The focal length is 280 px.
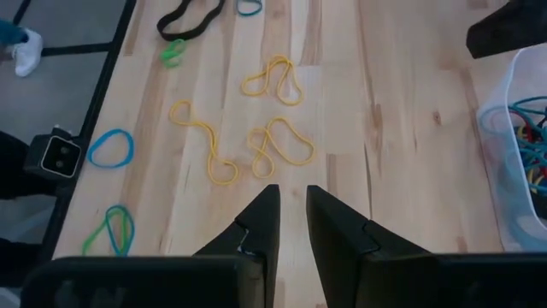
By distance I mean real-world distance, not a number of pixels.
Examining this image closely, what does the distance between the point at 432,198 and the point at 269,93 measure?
225mm

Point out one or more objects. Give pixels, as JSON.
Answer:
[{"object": "loose yellow rubber bands", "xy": [255, 140]}]

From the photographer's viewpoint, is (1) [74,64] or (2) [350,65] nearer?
(2) [350,65]

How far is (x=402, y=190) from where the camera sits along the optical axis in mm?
293

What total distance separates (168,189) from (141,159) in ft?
0.197

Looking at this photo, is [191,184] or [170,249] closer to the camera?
[170,249]

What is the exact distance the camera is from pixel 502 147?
26.9 centimetres

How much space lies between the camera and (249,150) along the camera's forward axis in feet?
1.110

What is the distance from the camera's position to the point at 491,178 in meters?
0.282

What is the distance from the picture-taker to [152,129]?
37.1cm

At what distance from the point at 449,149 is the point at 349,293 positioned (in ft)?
0.979

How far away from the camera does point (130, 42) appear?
444 millimetres

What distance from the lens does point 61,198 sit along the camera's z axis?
0.348 meters

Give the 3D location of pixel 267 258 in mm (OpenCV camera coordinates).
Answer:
(-1, 25, 65)

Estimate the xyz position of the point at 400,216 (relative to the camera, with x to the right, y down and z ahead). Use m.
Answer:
(0.132, 0.065, 0.284)

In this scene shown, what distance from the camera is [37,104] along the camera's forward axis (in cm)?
150.6

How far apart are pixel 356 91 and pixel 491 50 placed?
18.4 cm

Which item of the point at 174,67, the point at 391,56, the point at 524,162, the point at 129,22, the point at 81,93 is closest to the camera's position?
the point at 524,162
